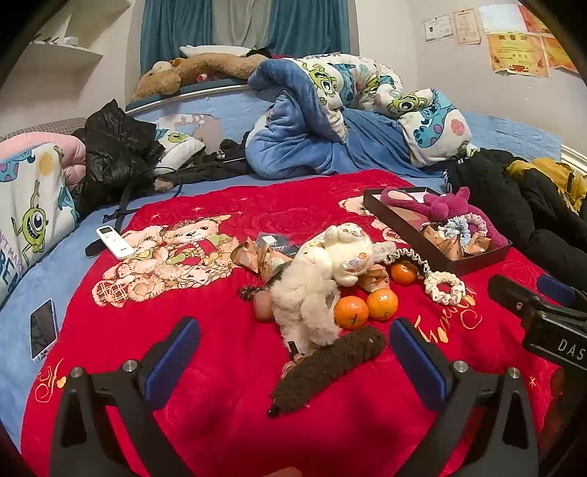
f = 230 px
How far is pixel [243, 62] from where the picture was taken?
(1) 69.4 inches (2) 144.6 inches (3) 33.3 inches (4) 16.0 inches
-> 3
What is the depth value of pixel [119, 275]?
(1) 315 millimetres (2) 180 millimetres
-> 1
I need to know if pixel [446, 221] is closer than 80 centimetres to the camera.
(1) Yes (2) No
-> 1
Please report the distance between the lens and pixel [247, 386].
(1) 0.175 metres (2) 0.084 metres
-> 1
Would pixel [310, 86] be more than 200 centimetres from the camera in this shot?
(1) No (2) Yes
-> 1
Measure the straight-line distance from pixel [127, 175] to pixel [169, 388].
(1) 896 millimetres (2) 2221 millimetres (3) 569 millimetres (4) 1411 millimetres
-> 1
